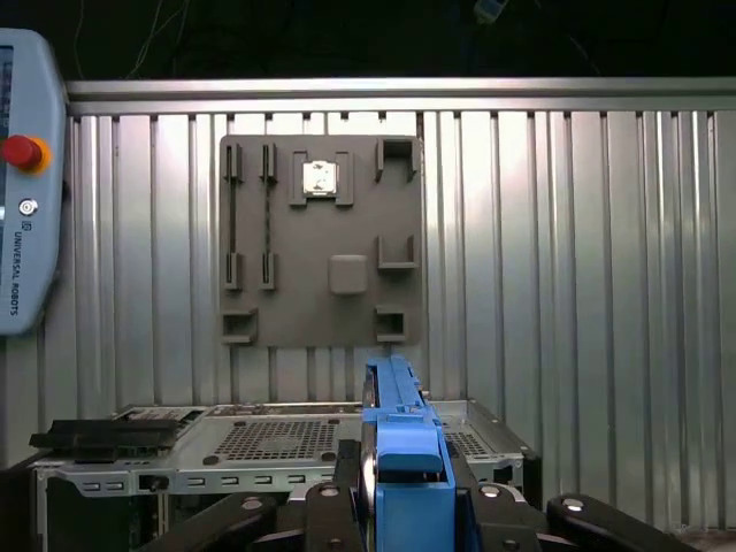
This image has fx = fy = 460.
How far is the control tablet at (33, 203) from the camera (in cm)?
44.3
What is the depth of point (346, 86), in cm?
47.5
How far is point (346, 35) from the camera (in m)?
1.28
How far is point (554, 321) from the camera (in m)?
0.48
